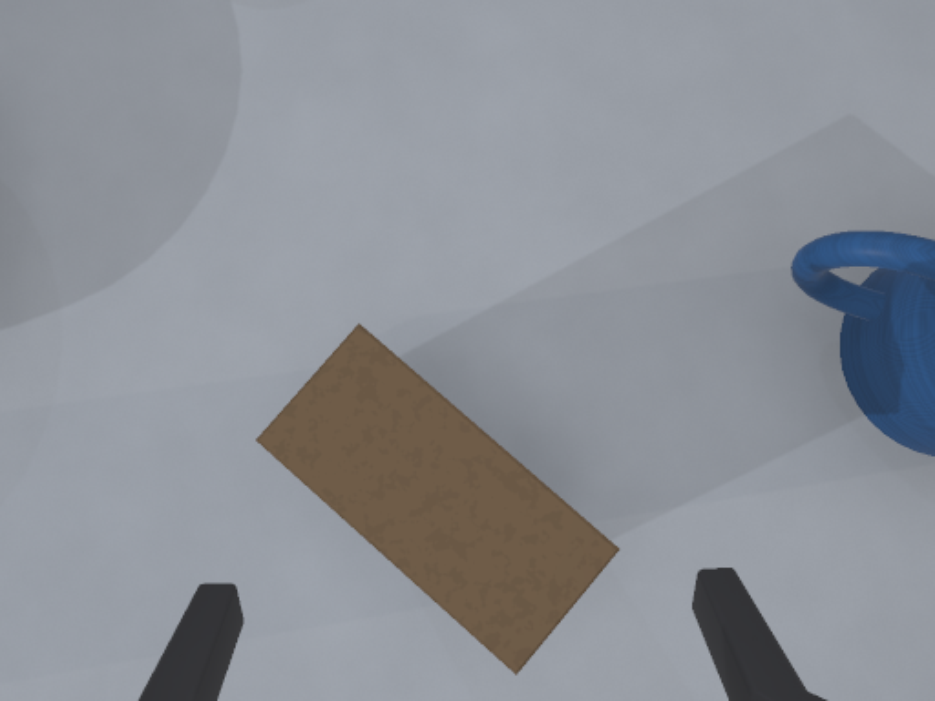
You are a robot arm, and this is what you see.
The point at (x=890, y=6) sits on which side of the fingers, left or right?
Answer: From what I can see, right.
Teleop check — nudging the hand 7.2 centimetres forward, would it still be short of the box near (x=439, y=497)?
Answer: Nope
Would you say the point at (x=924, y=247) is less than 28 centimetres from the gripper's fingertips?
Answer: Yep
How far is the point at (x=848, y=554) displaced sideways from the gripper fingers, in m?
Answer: From here, 0.133 metres to the right.
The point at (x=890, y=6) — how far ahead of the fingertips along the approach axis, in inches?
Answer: 7.6 inches along the approach axis.
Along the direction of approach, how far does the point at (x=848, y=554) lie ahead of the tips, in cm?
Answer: Looks like 8.5 centimetres.
